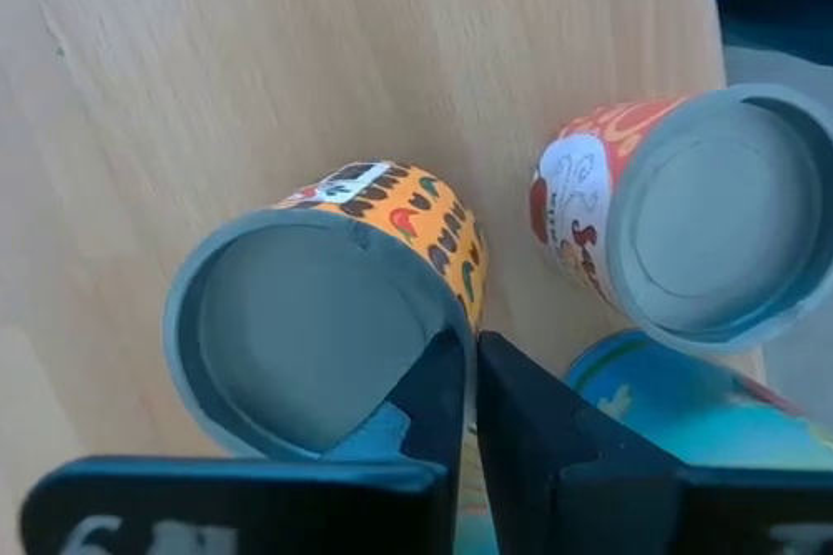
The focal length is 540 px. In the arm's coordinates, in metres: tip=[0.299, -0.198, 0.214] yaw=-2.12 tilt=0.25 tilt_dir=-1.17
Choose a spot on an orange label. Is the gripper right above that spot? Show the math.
Orange label: at (424, 223)
Where the gripper would land: (378, 241)
Error right in the picture ≈ -0.007 m, ignoring height (the point only appears right of the landing spot because of the viewpoint)
Error up in the picture ≈ 0.026 m
Picture right, in the arm's axes = (cos(yaw), sin(yaw)) = (cos(-2.12), sin(-2.12)) = (-0.522, -0.853)
Picture up, in the arm's axes = (-sin(yaw), cos(yaw)) = (0.853, -0.522)
Move = error right × picture right + error up × picture up = -0.007 × (-0.522, -0.853) + 0.026 × (0.853, -0.522) = (0.026, -0.008) m
Goal = tip + move = (0.299, -0.198) + (0.026, -0.008) = (0.325, -0.206) m
Distance to move = √(0.026² + (-0.008)²) = 0.027 m
Lined up (within 0.02 m)? 0.027 ≥ 0.02, so no
